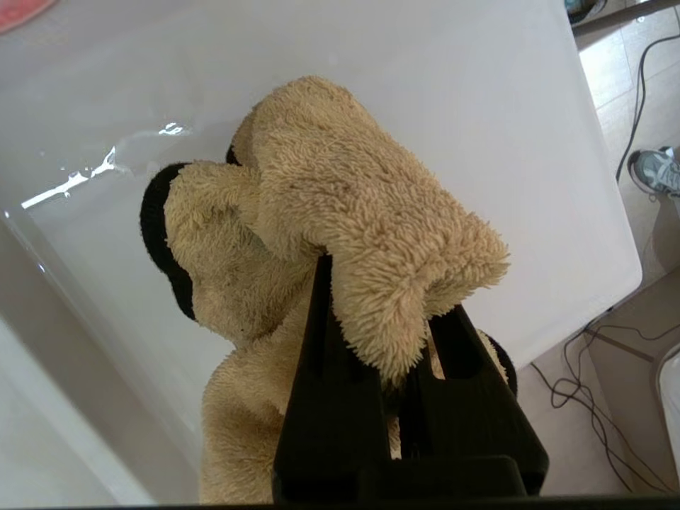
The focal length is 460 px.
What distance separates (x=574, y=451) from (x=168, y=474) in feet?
5.31

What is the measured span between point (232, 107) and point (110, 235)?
0.337 ft

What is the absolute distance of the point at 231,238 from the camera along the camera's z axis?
0.14m

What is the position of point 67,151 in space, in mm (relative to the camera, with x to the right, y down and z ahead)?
(-150, -57, 250)

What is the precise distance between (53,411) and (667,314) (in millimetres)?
1519

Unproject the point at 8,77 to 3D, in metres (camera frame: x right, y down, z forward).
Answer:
(-0.172, -0.092, 0.236)

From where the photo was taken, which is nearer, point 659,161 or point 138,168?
point 138,168

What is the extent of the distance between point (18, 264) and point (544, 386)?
1.51 metres

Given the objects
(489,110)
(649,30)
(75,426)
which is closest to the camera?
(75,426)

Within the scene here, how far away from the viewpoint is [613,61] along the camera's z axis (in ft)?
4.14

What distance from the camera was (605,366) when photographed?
1.40 m

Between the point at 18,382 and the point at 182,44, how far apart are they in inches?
7.67

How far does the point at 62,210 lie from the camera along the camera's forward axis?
0.838 ft

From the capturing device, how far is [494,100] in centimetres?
31.1

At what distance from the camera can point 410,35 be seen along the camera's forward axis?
28.9 cm

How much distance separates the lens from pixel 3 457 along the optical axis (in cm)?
29.1

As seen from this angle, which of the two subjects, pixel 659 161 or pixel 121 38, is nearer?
pixel 121 38

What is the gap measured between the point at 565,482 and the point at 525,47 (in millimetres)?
1672

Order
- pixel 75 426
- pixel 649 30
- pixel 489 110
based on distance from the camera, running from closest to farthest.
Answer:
1. pixel 75 426
2. pixel 489 110
3. pixel 649 30

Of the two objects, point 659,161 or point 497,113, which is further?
point 659,161

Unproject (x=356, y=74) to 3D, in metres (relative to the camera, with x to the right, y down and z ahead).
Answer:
(0.010, -0.113, 0.284)

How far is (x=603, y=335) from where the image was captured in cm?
137.5

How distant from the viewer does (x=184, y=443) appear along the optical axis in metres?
0.30
